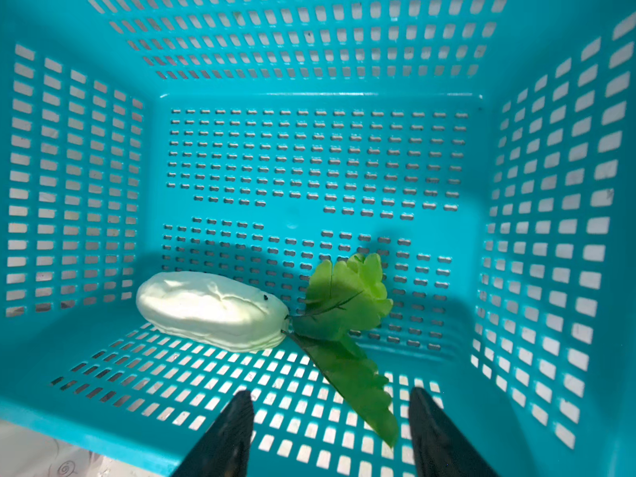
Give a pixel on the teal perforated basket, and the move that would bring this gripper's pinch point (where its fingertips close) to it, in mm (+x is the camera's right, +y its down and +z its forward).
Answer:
(62, 165), offset (-187, -103, 112)

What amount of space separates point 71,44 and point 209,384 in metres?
0.243

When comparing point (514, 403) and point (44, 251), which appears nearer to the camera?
point (514, 403)

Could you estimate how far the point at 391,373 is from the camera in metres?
0.189

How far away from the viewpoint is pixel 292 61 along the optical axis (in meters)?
0.198

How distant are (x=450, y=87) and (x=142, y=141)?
26.0 centimetres

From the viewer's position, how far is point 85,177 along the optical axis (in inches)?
8.51

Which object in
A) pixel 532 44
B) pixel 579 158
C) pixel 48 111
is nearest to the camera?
pixel 579 158

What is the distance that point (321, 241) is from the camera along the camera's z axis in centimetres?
22.2

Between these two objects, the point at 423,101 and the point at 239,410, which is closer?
the point at 239,410

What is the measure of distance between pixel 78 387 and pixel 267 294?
0.130m

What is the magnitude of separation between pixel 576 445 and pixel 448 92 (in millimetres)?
203

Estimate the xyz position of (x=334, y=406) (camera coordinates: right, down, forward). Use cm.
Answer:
(1.1, 9.9, 16.5)

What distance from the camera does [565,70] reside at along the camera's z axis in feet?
0.438

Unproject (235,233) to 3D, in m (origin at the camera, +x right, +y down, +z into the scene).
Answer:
(-0.072, -0.003, 0.241)

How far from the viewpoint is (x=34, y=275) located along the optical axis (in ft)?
0.639

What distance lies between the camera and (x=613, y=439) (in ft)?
0.302

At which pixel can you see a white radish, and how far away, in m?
[211, 309], 0.196 m

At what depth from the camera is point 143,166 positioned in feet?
0.829
